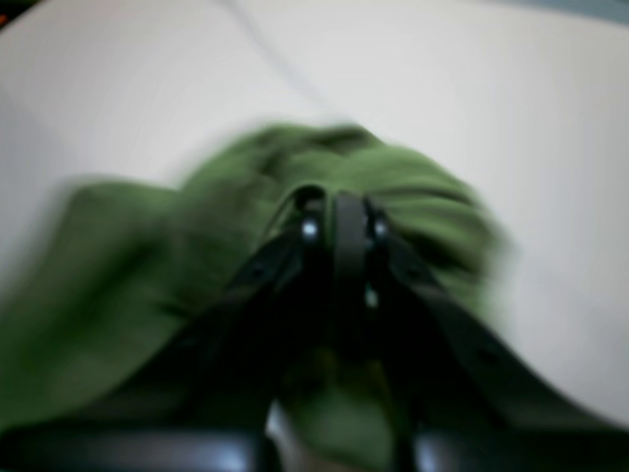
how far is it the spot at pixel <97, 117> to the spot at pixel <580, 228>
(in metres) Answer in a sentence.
As the crow flies, the spot at pixel <97, 117> to the spot at pixel <580, 228> is 0.349 metres.
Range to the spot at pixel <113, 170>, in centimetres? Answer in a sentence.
The camera is separated from the spot at pixel <113, 170> by 24.9 centimetres.
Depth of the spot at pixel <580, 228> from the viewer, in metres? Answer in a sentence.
From the viewpoint of this photo, the spot at pixel <580, 228> is 0.212 metres away.
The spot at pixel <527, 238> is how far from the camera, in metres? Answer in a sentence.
Measured from the camera, the spot at pixel <527, 238> is 0.210 metres away.
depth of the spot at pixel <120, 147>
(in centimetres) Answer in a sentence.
From where the picture was taken, the spot at pixel <120, 147> is about 26.2 centimetres away.
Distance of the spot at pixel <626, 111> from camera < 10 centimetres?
no
